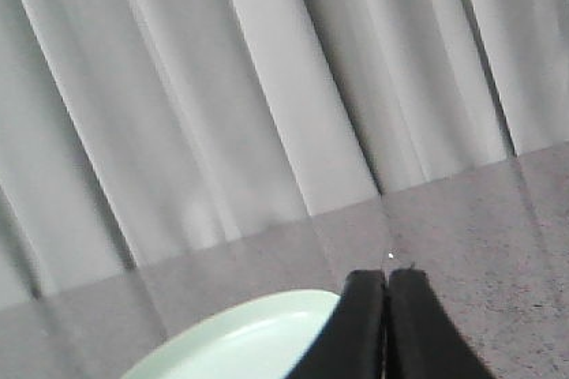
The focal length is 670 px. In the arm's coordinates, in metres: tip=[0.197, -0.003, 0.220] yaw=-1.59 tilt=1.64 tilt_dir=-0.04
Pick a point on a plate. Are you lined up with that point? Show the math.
Plate: at (212, 375)
Going straight down, the gripper lands at: (386, 316)
Error right in the image ≈ -0.186 m
Error up in the image ≈ 0.315 m, after correcting for the viewing angle (in raw pixels, the point is below the landing spot)
Image right, in the arm's axes = (cos(yaw), sin(yaw)) = (cos(-1.59), sin(-1.59)) = (-0.019, -1.000)
Image up, in the arm's axes = (-sin(yaw), cos(yaw)) = (1.000, -0.019)
Move = error right · image right + error up · image up = -0.186 · (-0.019, -1.000) + 0.315 · (1.000, -0.019) = (0.319, 0.180) m
Goal = tip + move = (0.197, -0.003) + (0.319, 0.180) = (0.516, 0.177) m
Distance to move = √(0.319² + 0.180²) = 0.366 m
Lined up (within 0.02 m)? 0.366 ≥ 0.02, so no
